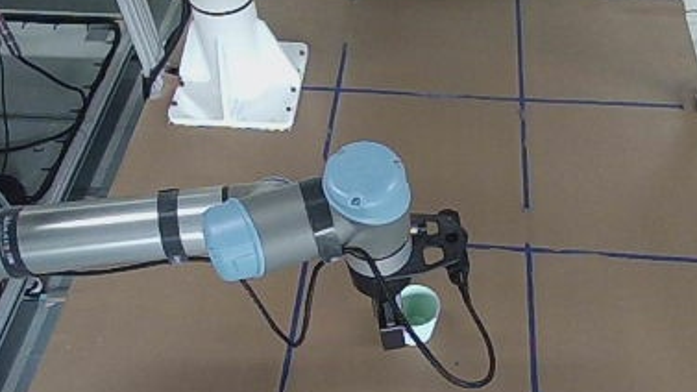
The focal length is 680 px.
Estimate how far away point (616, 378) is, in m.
1.094
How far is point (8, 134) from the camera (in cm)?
233.8
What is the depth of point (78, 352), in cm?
111.7
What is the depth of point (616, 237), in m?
1.260
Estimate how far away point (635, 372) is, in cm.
109.9
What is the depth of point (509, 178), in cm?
134.1
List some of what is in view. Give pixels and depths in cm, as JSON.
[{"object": "white pedestal column with base", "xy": [237, 73], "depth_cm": 138.3}]
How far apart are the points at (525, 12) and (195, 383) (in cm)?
115.7
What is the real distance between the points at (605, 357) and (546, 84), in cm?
66.8
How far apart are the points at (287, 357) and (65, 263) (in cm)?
45.1
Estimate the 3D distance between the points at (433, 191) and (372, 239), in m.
0.683
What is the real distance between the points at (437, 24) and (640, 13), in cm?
49.1
